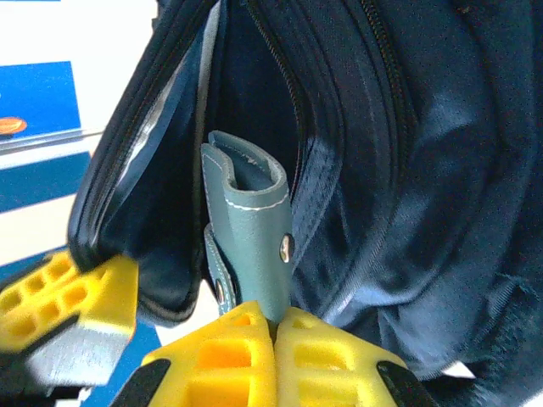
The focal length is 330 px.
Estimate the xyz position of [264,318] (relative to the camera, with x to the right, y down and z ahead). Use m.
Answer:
(-0.001, 0.028, 0.081)

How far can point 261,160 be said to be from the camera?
0.088 meters

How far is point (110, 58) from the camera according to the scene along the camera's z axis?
0.611 m

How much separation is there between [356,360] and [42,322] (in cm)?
15.0

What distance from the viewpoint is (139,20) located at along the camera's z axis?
1.823 ft

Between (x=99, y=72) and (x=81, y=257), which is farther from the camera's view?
(x=99, y=72)

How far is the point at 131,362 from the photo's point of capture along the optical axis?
0.720 m

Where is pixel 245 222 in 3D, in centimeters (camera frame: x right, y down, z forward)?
(-0.5, 0.4, 7.4)

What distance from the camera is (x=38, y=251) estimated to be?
71.2 cm

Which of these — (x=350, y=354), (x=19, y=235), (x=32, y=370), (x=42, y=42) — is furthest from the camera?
(x=19, y=235)

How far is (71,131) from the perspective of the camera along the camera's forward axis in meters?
0.786

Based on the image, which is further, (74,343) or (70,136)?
(70,136)

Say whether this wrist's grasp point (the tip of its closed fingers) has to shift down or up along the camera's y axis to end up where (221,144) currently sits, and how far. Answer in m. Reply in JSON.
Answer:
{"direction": "up", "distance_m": 0.053}

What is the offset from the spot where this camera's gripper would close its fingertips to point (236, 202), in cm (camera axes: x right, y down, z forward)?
(-0.9, -3.4, -2.1)

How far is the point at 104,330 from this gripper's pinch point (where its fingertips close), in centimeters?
10.6

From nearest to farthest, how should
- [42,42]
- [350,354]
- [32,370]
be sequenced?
1. [350,354]
2. [32,370]
3. [42,42]

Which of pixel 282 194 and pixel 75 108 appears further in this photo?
pixel 75 108

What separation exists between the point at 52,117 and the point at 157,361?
81.5 centimetres

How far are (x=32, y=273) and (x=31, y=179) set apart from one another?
71.8cm

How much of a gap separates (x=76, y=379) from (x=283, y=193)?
0.159 m

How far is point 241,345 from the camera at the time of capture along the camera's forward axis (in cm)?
7.1

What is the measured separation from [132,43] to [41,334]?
588 mm

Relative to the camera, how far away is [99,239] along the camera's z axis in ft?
0.521

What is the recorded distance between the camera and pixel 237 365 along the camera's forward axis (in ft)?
0.239

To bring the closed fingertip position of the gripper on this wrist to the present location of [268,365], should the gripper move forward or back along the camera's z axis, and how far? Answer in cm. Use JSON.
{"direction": "back", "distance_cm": 3.2}

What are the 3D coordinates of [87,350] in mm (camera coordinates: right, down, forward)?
(-87, 71, 158)

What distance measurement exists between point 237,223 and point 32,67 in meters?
0.672
